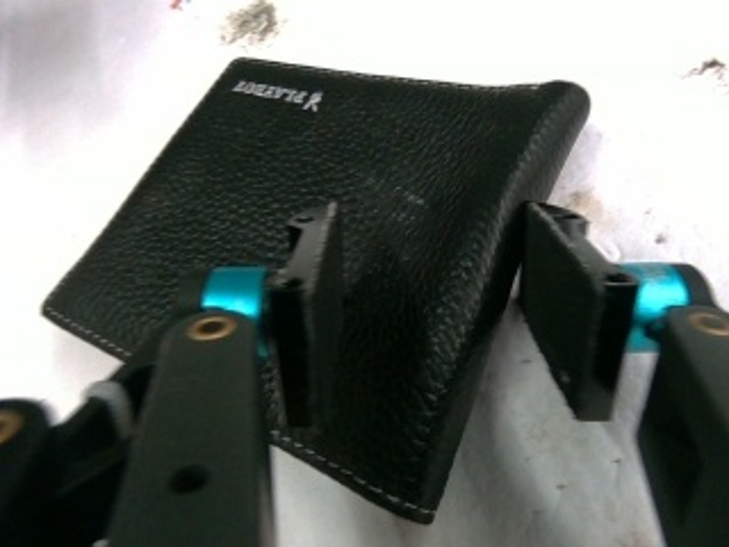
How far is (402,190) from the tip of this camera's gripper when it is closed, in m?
0.026

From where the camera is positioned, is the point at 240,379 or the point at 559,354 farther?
the point at 559,354

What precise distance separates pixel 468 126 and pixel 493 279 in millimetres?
40

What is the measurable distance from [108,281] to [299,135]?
0.200 feet

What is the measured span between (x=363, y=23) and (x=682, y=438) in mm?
159

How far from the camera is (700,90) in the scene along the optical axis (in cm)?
11.5

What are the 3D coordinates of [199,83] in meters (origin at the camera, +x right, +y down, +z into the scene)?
(-0.061, -0.070, 0.186)

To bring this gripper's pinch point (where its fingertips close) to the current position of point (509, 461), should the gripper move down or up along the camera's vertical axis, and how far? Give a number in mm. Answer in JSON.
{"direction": "down", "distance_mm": 29}

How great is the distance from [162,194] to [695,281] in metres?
0.126

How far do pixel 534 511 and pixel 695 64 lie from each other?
4.44 inches

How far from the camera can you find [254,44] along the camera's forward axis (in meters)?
0.186

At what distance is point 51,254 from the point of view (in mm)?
168

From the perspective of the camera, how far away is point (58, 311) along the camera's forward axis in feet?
0.418

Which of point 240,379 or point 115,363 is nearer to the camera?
point 240,379

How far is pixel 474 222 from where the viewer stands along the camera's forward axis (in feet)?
0.329

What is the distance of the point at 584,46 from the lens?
0.133 metres

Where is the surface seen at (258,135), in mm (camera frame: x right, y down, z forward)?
(-29, -38, 138)

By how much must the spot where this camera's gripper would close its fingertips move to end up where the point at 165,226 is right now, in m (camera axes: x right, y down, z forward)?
(-0.067, -0.018, 0.020)

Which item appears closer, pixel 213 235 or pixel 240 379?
pixel 240 379

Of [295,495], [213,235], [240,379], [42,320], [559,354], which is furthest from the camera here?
[42,320]

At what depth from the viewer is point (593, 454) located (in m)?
0.088

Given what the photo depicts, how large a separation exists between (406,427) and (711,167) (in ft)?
0.289

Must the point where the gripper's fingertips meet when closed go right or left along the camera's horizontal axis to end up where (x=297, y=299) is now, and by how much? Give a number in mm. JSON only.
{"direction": "left", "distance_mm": 25}

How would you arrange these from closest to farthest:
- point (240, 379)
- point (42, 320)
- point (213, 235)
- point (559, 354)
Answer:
1. point (240, 379)
2. point (559, 354)
3. point (213, 235)
4. point (42, 320)

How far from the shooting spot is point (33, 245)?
174 millimetres

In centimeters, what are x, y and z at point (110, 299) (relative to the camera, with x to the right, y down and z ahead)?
(-6.2, 0.6, 12.4)

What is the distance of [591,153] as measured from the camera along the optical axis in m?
0.117
